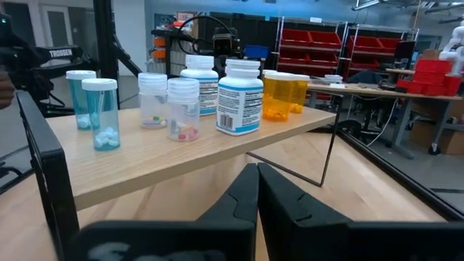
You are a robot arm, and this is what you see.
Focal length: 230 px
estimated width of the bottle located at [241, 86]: 2 inches.
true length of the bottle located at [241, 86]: 3 inches.
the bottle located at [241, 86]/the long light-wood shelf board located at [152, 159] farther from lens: The bottle.
